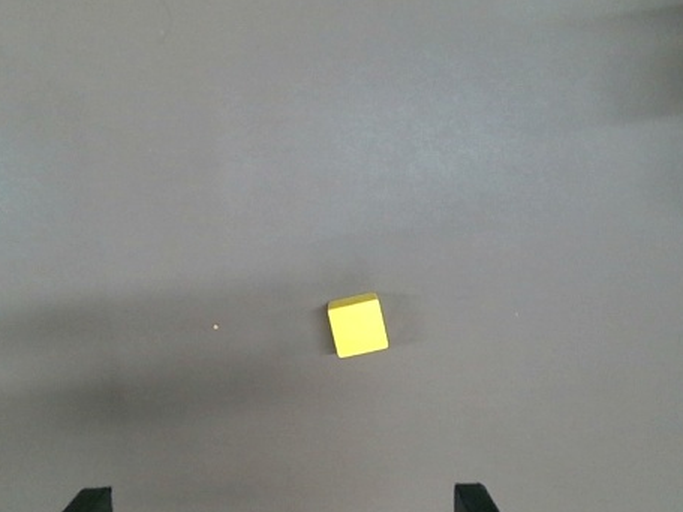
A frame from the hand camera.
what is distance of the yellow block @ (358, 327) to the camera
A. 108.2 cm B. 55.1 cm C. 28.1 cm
B.
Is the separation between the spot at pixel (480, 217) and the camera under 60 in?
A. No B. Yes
B.
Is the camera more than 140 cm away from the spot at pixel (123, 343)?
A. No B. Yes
A.
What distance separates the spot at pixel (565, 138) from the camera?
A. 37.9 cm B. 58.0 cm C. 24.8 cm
B.
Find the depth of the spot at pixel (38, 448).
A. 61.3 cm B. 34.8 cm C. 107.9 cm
A.
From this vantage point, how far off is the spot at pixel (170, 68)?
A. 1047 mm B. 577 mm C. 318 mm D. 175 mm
B.
